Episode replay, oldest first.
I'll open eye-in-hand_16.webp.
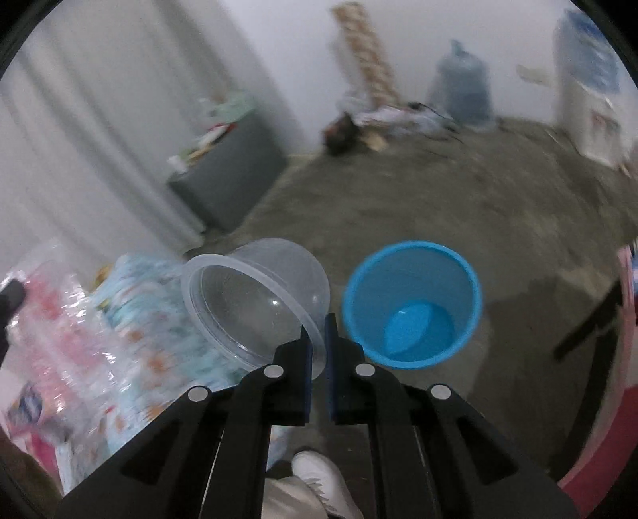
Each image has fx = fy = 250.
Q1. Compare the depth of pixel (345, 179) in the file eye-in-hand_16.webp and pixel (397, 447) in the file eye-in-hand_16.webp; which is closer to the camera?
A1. That's pixel (397, 447) in the file eye-in-hand_16.webp.

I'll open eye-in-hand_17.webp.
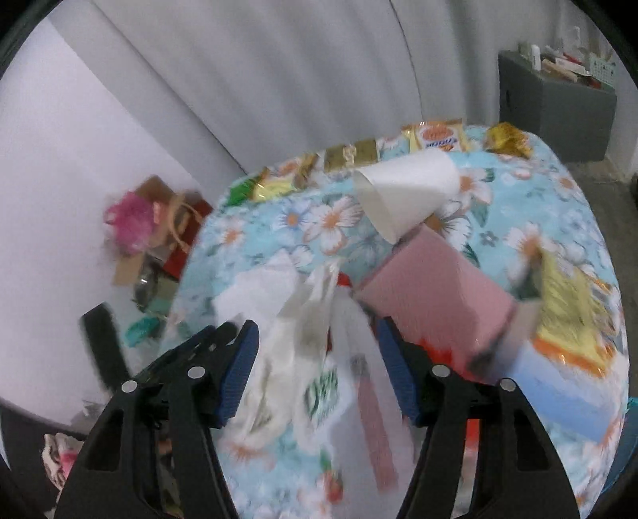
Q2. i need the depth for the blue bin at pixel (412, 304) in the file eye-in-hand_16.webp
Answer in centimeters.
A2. Roughly 58.3 centimeters from the viewpoint.

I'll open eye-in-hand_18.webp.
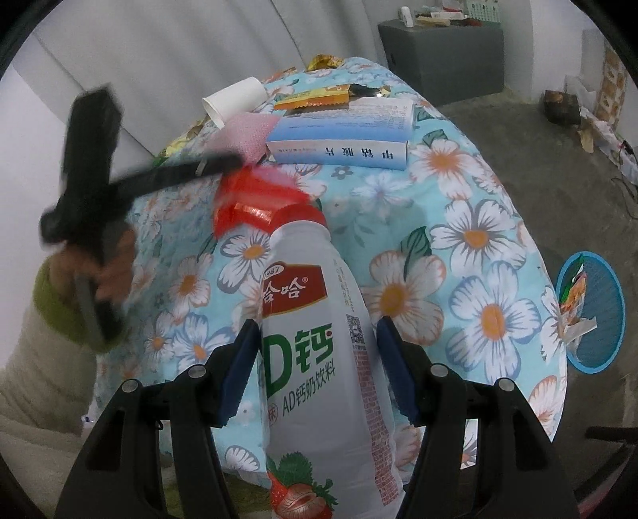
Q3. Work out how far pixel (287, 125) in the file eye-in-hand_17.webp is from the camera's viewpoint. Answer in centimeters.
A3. That's 88.5 centimeters.

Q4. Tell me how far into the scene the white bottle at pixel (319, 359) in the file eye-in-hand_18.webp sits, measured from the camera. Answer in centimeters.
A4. I'd say 8.7 centimeters.

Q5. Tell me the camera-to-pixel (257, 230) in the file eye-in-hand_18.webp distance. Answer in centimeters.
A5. Its depth is about 20.9 centimeters.

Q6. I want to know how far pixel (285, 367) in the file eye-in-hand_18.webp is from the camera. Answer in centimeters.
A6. I'd say 8.8 centimeters.

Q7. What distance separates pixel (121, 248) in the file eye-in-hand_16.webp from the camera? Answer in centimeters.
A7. Depth: 97.3 centimeters.

